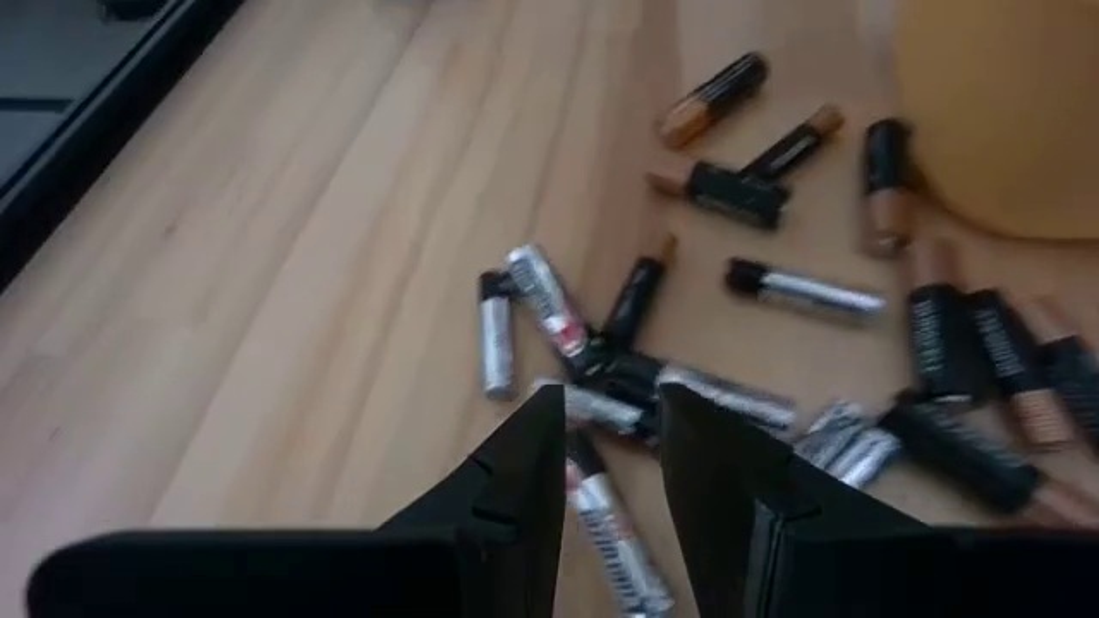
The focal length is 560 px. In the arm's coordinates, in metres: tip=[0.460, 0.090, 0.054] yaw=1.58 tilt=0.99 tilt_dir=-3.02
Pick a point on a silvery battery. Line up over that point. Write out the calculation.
Silvery battery: at (600, 514)
Going straight down, the gripper lands at: (619, 484)
Offset right in the picture ≈ -0.005 m
Offset up in the picture ≈ -0.008 m
Picture right, in the arm's axes = (cos(yaw), sin(yaw)) = (cos(1.58), sin(1.58)) = (-0.009, 1.000)
Picture up, in the arm's axes = (-sin(yaw), cos(yaw)) = (-1.000, -0.009)
Move = offset right * picture right + offset up * picture up = -0.005 * (-0.009, 1.000) + (-0.008) * (-1.000, -0.009) = (0.008, -0.005) m
Target = tip + move = (0.460, 0.090) + (0.008, -0.005) = (0.468, 0.085) m
Distance to move = sqrt(0.008^2 + (-0.005)^2) = 0.009 m
Lined up before moving (within 0.02 m)? 0.009 < 0.02, so yes
